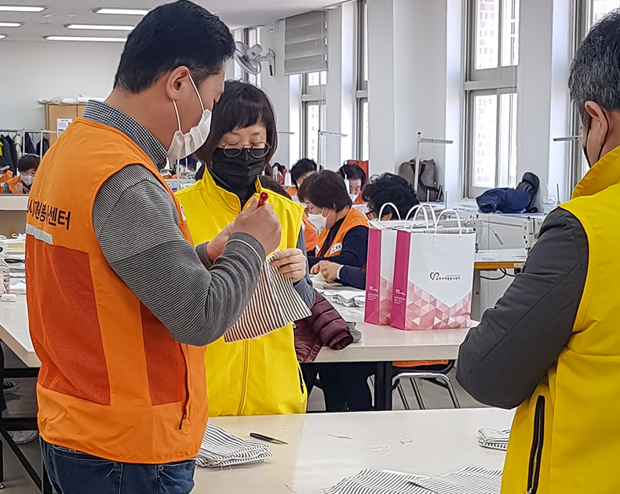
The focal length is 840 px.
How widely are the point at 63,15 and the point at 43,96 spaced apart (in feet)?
15.0

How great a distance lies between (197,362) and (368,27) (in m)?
8.10

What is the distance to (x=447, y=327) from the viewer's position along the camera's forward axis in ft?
9.47

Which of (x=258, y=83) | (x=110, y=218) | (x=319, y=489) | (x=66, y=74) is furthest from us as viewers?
(x=66, y=74)

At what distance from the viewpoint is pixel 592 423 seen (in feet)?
3.41

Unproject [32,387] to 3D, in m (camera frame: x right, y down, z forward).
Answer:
(-1.61, 0.82, 4.88)

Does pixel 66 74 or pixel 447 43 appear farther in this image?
pixel 66 74

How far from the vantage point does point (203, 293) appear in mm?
1143

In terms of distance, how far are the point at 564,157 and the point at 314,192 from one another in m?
2.98

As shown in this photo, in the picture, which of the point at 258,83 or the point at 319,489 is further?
the point at 258,83

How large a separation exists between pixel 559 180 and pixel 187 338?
19.5 feet

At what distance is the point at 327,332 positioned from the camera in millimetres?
2633

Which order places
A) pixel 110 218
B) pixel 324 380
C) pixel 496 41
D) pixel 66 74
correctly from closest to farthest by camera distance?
pixel 110 218 < pixel 324 380 < pixel 496 41 < pixel 66 74

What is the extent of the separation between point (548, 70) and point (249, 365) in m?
5.20

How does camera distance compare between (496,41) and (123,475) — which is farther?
(496,41)

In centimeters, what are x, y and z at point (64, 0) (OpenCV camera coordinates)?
(-286, -287, 977)

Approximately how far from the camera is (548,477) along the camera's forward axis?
1070 millimetres

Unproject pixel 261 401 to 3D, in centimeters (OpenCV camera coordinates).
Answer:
(-12, 38, 205)

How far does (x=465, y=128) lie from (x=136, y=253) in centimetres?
728

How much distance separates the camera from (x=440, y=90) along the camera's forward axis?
8141 mm

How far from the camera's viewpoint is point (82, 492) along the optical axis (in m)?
1.21

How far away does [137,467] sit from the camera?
1.19m

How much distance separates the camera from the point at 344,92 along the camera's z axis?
993cm
